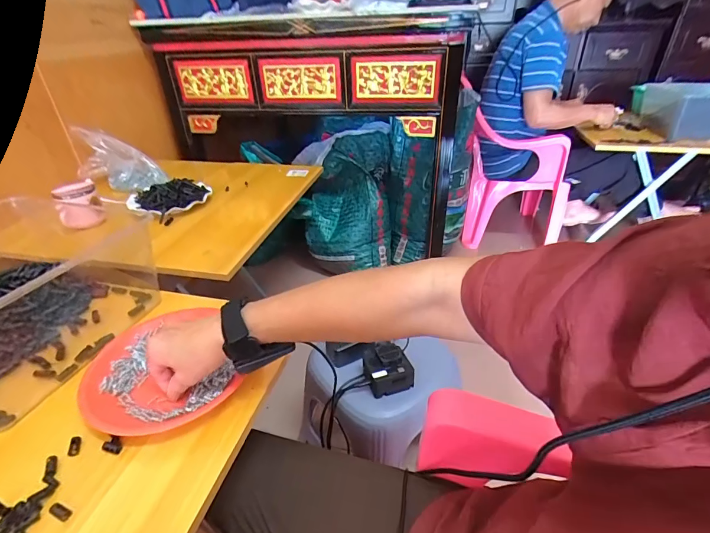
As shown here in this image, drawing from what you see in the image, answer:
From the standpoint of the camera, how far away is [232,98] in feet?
3.870

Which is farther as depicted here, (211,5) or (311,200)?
(311,200)

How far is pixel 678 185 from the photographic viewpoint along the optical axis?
190.7cm

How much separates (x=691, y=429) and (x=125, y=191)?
1.168 m

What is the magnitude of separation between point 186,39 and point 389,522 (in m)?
1.295

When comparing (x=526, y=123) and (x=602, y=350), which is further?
(x=526, y=123)

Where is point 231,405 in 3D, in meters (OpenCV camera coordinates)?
(-0.143, 0.161, 0.428)

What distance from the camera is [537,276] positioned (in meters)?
0.258

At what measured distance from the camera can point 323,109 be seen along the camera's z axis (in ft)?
3.790

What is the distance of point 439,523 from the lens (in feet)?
1.238

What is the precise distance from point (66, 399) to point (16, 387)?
62 millimetres

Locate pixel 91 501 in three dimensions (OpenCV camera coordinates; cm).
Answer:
(-24.6, 21.9, 34.5)

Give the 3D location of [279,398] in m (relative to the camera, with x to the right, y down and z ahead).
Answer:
(-0.233, 0.409, 1.146)

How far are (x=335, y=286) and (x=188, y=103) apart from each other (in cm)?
115.5

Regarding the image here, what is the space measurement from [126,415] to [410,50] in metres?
1.052

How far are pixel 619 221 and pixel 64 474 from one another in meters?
1.841

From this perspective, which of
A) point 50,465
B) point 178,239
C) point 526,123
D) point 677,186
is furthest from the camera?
point 677,186

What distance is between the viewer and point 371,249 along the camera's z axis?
1.440m

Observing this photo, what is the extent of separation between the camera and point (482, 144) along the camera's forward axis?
1446 mm

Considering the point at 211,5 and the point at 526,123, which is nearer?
the point at 211,5

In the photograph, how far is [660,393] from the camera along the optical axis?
202 mm

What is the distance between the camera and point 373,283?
334 millimetres

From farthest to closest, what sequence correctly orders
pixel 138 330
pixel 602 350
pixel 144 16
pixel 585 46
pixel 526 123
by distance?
pixel 585 46 > pixel 526 123 > pixel 144 16 > pixel 138 330 > pixel 602 350
